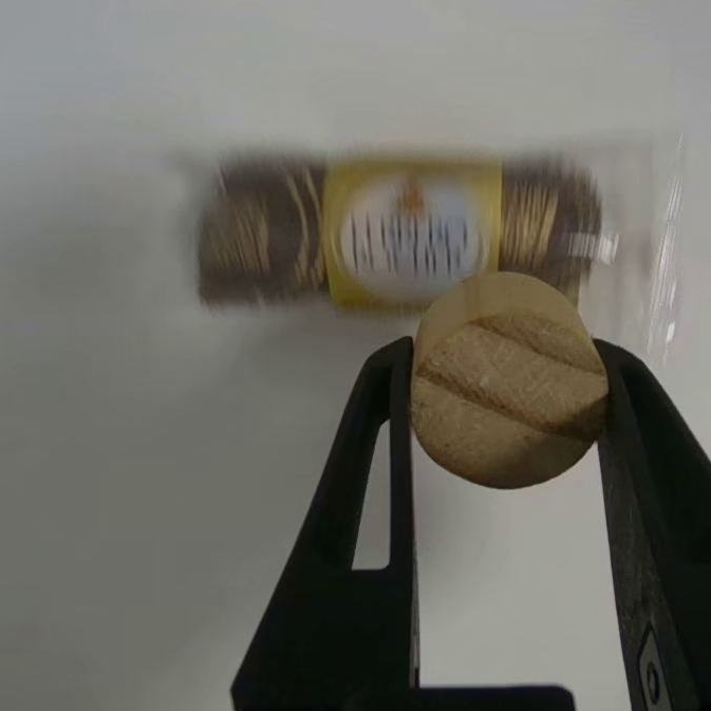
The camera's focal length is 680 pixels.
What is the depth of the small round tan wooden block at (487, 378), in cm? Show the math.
Real span ≈ 3.2 cm
Edges: (412, 374), (608, 387)
Apparent span = √((608 − 412)² + (387 − 374)²) = 196 px
Depth = focal length × real span ÷ apparent span = 680 × 3.2 ÷ 196 = 11.1 cm
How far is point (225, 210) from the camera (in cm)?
17.4
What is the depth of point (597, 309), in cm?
19.2
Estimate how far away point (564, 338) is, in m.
0.107
